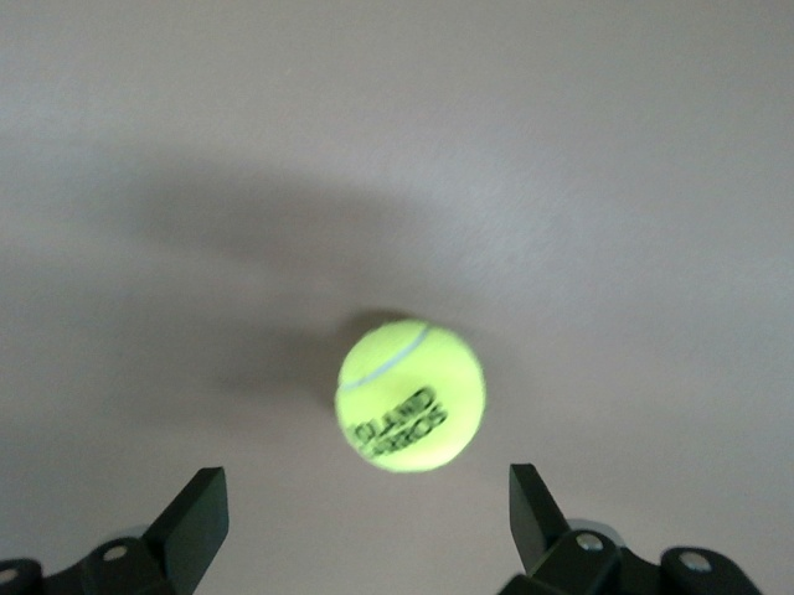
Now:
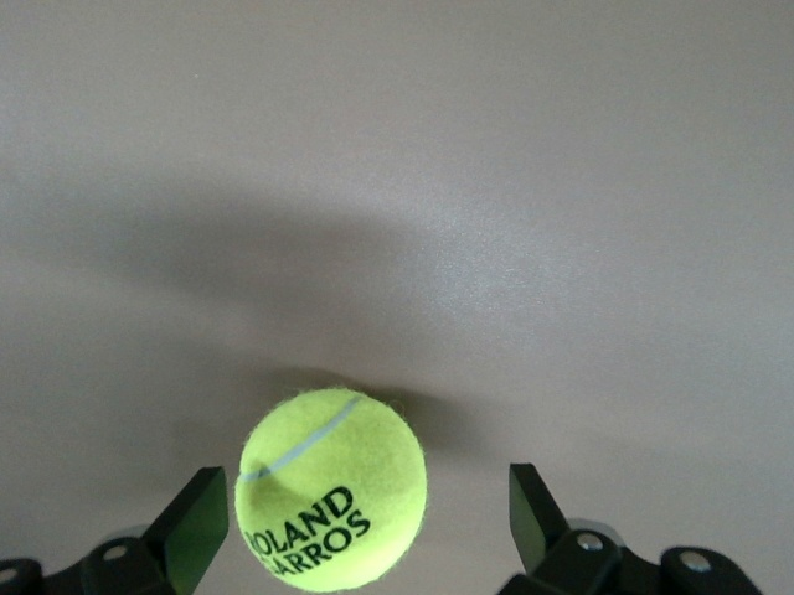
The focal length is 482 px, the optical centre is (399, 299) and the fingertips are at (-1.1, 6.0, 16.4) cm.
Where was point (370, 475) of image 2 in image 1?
[445, 381]
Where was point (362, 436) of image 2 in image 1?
[437, 354]
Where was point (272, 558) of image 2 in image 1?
[370, 445]
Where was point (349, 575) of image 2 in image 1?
[423, 460]
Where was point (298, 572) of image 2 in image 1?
[389, 453]
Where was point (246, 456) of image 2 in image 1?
[346, 371]
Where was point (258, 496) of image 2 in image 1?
[360, 398]
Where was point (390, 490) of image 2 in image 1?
[459, 393]
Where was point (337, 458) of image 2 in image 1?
[420, 369]
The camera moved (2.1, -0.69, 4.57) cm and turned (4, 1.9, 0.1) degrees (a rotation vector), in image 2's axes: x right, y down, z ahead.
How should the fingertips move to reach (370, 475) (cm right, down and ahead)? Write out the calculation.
In image 1: (445, 381)
Lens distortion: small
With the camera's turn undone = (445, 381) rotated by (-4, -1.9, -0.1) degrees = (430, 416)
Shift in x = 430 - 370 = 60 px
Pixels from centre = 430 - 399 = 31 px
Depth = (focal length · move right - pixels from centre · move ahead) / shift = (482 · 2.1 - 31 · 4.57) / 60 = (1012.2 - 141.67) / 60 = 870.53 / 60 = 14.5 cm
Right of the camera = (x - centre x) · depth / focal length = (370 - 399) · 14.5 / 482 = -0.9 cm
Down from the camera = (y - centre y) · depth / focal length = (475 - 299) · 14.5 / 482 = 5.3 cm
Offset = (right, down, depth) - fingertips = (-0.9, 5.3, 14.5) - (-1.1, 6.0, 16.4) = (0.2, -0.7, -1.9) cm
Between the fingers? yes
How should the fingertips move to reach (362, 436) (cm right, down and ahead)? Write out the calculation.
In image 1: (437, 354)
Lens distortion: small
With the camera's turn undone = (437, 354) rotated by (-4, -1.9, -0.1) degrees = (421, 388)
Shift in x = 421 - 362 = 59 px
Pixels from centre = 421 - 399 = 22 px
Depth = (focal length · move right - pixels from centre · move ahead) / shift = (482 · 2.1 - 22 · 4.57) / 59 = (1012.2 - 100.54) / 59 = 911.66 / 59 = 15.5 cm
Right of the camera = (x - centre x) · depth / focal length = (362 - 399) · 15.5 / 482 = -1.2 cm
Down from the camera = (y - centre y) · depth / focal length = (436 - 299) · 15.5 / 482 = 4.4 cm
Offset = (right, down, depth) - fingertips = (-1.2, 4.4, 15.5) - (-1.1, 6.0, 16.4) = (-0.1, -1.6, -0.9) cm
Between the fingers? maybe
